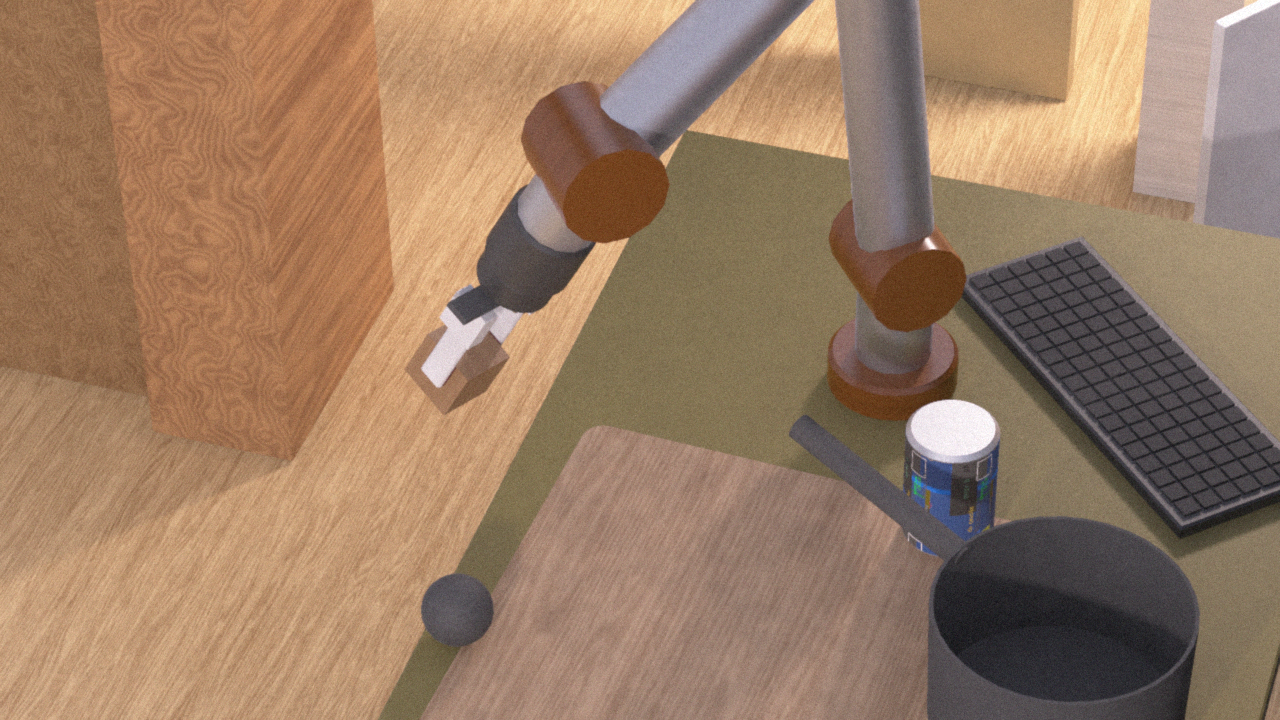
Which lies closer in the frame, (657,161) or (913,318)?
(657,161)

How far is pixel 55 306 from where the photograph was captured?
410.7 cm

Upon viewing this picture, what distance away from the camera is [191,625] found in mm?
3874

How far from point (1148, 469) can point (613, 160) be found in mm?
587

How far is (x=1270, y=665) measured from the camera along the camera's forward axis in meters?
2.811

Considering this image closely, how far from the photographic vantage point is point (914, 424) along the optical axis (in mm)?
2864

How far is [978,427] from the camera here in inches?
112.61

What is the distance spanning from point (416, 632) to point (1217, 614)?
4.015ft

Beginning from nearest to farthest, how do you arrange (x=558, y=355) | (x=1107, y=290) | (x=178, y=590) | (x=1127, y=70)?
(x=1107, y=290) < (x=178, y=590) < (x=558, y=355) < (x=1127, y=70)

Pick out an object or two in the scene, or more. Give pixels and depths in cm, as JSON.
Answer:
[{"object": "can", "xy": [952, 466], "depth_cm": 283.8}, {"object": "keyboard", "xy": [1130, 385], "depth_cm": 303.9}]

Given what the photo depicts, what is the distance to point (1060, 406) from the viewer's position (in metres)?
3.042

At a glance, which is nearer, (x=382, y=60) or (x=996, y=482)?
(x=996, y=482)

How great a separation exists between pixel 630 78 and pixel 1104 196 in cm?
182.8

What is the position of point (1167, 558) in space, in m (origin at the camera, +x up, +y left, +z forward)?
(-0.149, -0.396, 2.737)

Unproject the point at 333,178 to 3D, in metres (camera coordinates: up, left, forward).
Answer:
(0.200, 0.338, 4.015)

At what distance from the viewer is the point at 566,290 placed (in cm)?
429.4

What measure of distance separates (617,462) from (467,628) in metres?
0.256

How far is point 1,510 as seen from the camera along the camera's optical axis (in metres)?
4.016
